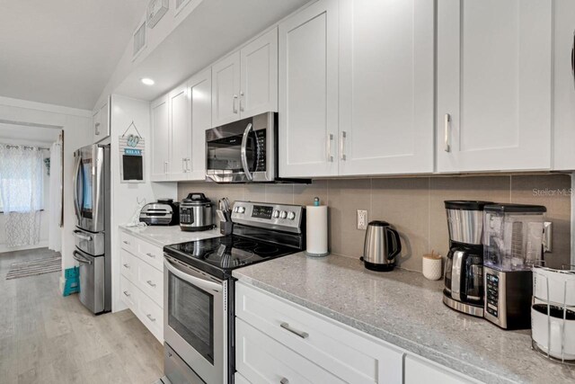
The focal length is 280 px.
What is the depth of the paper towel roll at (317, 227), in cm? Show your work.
Edge pixels: (317, 205), (317, 256)
Real size ≈ 29.9 cm
Size in the image = 256 - 205 = 51 px
Depth = focal length * real size / size in the image = 280 * 29.9 / 51 = 164.2 cm
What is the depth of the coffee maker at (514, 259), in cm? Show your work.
Edge pixels: (515, 203), (510, 329)
Real size ≈ 37.6 cm
Size in the image = sqrt((515 - 510)^2 + (329 - 203)^2) = 126 px
Depth = focal length * real size / size in the image = 280 * 37.6 / 126 = 83.6 cm
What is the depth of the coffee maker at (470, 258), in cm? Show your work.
Edge pixels: (468, 200), (459, 312)
Real size ≈ 37.4 cm
Size in the image = sqrt((468 - 459)^2 + (312 - 200)^2) = 112 px
Depth = focal length * real size / size in the image = 280 * 37.4 / 112 = 93.5 cm
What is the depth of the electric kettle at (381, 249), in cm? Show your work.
Edge pixels: (380, 220), (380, 271)
Real size ≈ 24.4 cm
Size in the image = 271 - 220 = 51 px
Depth = focal length * real size / size in the image = 280 * 24.4 / 51 = 134.0 cm
